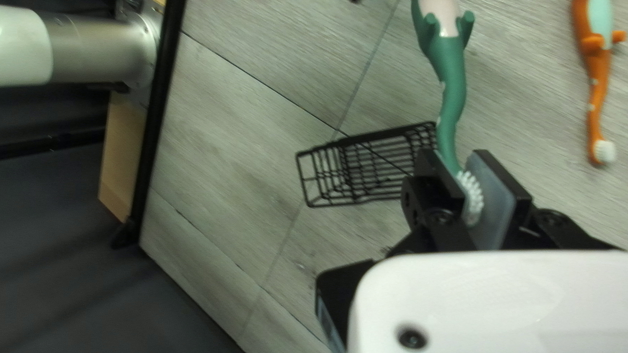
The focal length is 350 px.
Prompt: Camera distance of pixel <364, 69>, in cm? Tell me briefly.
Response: Pixel <364, 69> lies at roughly 40.2cm from the camera.

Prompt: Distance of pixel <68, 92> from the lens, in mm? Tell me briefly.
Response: The distance between the lens and pixel <68, 92> is 892mm.

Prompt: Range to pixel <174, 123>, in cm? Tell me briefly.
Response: The range from the camera to pixel <174, 123> is 60.1cm.

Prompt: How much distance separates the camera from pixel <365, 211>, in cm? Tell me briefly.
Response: The camera sees pixel <365, 211> at a depth of 44.7cm.

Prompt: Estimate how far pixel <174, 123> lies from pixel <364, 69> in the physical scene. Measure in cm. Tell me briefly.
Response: The real-world distance between pixel <364, 69> and pixel <174, 123> is approximately 35.6cm.

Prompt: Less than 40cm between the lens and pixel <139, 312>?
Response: No

